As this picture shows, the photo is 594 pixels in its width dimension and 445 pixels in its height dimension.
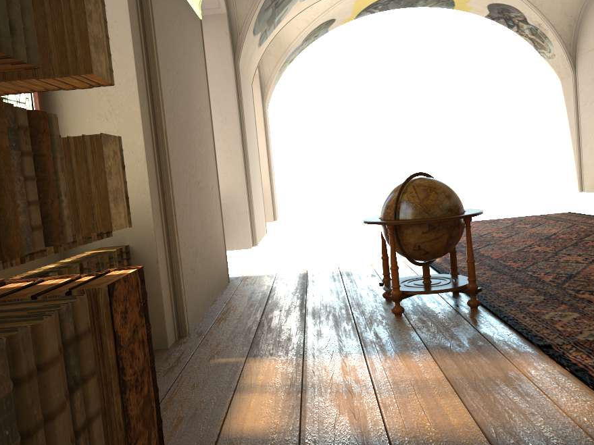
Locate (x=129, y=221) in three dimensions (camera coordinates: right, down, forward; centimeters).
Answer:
(-49, 0, 176)

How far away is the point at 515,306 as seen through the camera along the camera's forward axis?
19.5 feet

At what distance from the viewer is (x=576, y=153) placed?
21487 millimetres

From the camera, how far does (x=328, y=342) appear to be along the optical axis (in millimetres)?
5428

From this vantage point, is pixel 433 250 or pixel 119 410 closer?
pixel 119 410

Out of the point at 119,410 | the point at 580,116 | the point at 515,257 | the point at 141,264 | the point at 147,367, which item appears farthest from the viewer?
the point at 580,116

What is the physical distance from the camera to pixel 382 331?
5604 mm

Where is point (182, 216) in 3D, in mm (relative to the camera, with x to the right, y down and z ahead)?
(-1237, -65, 6481)

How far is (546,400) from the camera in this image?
3.65 metres

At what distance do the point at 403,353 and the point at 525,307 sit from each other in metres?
1.70

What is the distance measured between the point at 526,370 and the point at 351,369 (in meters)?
1.27

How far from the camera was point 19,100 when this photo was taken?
202 inches

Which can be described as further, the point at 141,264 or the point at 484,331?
the point at 141,264

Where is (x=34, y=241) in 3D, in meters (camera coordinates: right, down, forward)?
(-0.54, 0.04, 1.25)

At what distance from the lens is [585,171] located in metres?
21.1

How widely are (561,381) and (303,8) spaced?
1537 centimetres

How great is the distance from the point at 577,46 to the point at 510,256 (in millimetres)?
15188

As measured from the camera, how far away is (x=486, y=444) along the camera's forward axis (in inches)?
125

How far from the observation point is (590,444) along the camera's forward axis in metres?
3.05

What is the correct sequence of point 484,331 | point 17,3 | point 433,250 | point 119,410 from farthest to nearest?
point 433,250, point 484,331, point 119,410, point 17,3

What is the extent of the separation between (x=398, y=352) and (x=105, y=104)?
11.4ft

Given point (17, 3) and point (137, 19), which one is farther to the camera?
point (137, 19)

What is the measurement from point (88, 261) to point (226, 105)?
9181 mm
